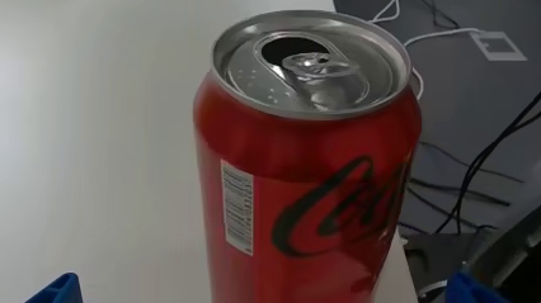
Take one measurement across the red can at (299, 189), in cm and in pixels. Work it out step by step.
Real size ≈ 6.2 cm
Opposite edges: (198, 163), (398, 215)
Apparent size = √((398 − 198)² + (215 − 163)²) = 207 px
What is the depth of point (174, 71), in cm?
36.3
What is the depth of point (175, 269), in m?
0.23
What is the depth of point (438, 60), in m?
1.79
